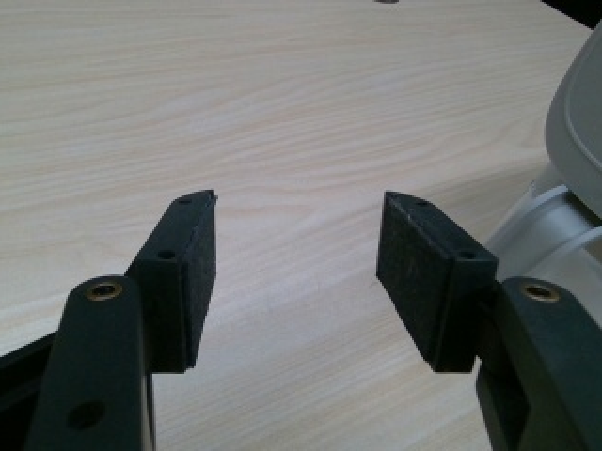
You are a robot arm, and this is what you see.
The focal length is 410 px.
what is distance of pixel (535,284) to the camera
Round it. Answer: 8 centimetres
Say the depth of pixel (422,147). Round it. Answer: 31 centimetres
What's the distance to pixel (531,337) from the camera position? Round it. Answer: 7 centimetres
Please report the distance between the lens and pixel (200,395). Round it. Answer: 17 centimetres
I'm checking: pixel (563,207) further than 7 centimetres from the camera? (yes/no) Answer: yes
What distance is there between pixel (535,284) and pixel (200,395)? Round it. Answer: 14 centimetres
